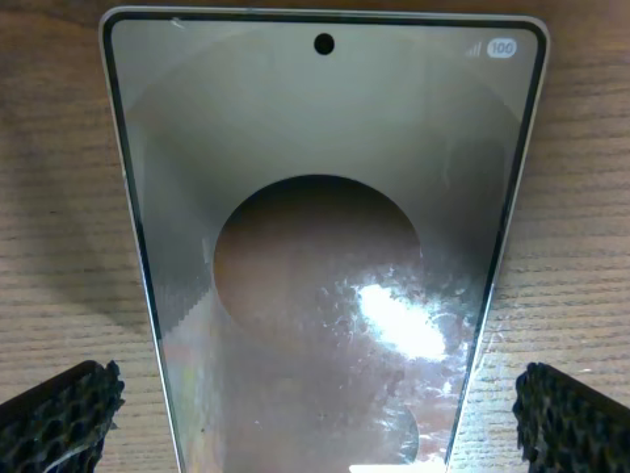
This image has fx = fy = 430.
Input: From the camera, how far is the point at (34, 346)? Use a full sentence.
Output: From the lens, the point at (34, 346) is about 11.2 centimetres away.
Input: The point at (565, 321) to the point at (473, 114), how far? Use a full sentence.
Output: The point at (473, 114) lies at a distance from the point at (565, 321) of about 6.4 centimetres.
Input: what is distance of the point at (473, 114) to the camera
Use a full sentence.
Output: Relative to the camera, the point at (473, 114) sits at a depth of 8.0 centimetres.
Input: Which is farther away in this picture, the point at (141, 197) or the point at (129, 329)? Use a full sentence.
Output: Comparing the point at (129, 329) and the point at (141, 197), the more distant object is the point at (129, 329).
